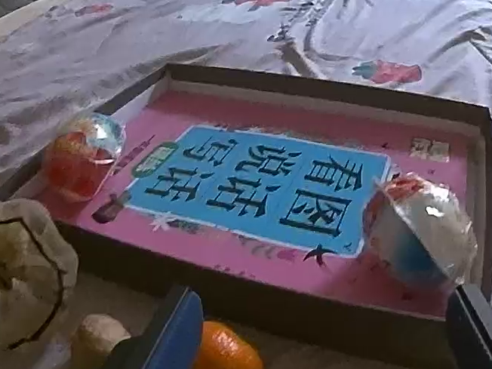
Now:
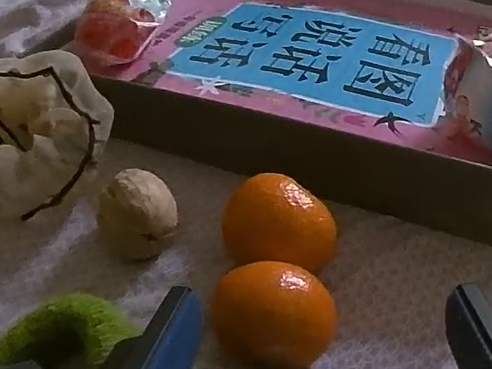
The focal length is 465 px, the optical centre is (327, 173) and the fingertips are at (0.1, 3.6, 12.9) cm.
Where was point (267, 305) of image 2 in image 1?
out of view
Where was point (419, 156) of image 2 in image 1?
[333, 304]
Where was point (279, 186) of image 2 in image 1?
[212, 337]
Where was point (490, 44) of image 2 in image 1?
[400, 187]
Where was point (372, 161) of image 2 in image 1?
[294, 306]
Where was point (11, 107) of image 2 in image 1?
out of view
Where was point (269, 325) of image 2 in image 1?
out of view
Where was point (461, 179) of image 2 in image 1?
[370, 320]
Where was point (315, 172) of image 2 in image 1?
[248, 312]
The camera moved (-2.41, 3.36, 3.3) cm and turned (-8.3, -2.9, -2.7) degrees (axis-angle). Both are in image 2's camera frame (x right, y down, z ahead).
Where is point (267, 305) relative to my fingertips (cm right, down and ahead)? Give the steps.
Same point in image 1: out of view, so can't triangulate
Estimated depth ~ 12.7 cm
Right of the camera = (x - centre x) * depth / focal length = (267 - 327) * 12.7 / 465 = -1.6 cm
Down from the camera = (y - centre y) * depth / focal length = (305 - 173) * 12.7 / 465 = 3.6 cm
Offset = (right, down, depth) - fingertips = (-1.6, 3.6, 12.7) - (0.1, 3.6, 12.9) = (-1.7, 0.0, -0.2) cm
If I closed now, would that point be between the fingertips? yes
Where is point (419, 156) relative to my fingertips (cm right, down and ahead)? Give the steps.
Same point in image 1: (333, 304)
Lens distortion: small
Without the rotation = (333, 304) rotated by (8.3, 2.9, 2.7) degrees = (352, 235)
Shift in y = 235 - 156 = 79 px
Pixels from centre = 235 - 173 = 62 px
Depth = (focal length * move down - pixels from centre * move ahead) / shift = (465 * 3.36 - 62 * 3.3) / 79 = (1562.4 - 204.6) / 79 = 1357.8 / 79 = 17.2 cm
Right of the camera = (x - centre x) * depth / focal length = (419 - 327) * 17.2 / 465 = 3.4 cm
Down from the camera = (y - centre y) * depth / focal length = (156 - 173) * 17.2 / 465 = -0.6 cm
Offset = (right, down, depth) - fingertips = (3.4, -0.6, 17.2) - (0.1, 3.6, 12.9) = (3.3, -4.2, 4.3) cm
If I closed now, would that point be between the fingertips? no
